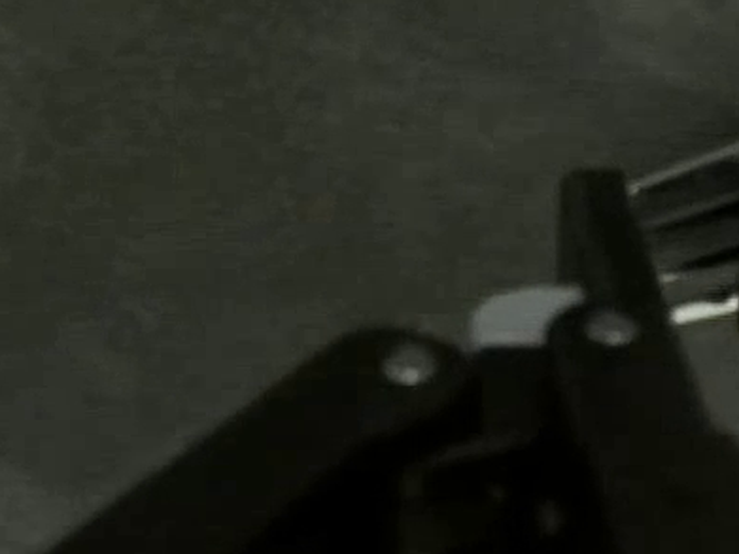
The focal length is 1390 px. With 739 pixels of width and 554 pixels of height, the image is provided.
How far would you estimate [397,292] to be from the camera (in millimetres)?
202

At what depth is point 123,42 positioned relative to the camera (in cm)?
18.2

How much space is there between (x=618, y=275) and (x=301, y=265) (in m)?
0.072

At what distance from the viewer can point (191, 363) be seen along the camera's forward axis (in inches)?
8.51

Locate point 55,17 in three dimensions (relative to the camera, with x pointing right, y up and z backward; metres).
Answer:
(-0.041, 0.034, -0.181)

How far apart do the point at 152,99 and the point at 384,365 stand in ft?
0.267

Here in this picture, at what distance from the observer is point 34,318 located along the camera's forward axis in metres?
0.214

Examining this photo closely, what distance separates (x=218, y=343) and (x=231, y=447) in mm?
104

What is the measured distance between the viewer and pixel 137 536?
100 mm

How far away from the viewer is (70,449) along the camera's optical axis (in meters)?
0.231

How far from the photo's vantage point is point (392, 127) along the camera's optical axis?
0.185m

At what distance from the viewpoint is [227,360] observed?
21.5 centimetres

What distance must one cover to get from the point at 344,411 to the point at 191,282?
96 mm

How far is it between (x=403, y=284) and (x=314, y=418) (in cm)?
8.9

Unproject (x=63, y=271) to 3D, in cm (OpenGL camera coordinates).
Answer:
(-4.5, 0.1, -20.7)

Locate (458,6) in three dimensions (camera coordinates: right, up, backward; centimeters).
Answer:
(1.1, 3.4, -17.3)

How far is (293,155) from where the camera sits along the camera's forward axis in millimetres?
190

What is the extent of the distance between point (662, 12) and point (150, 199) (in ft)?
0.250
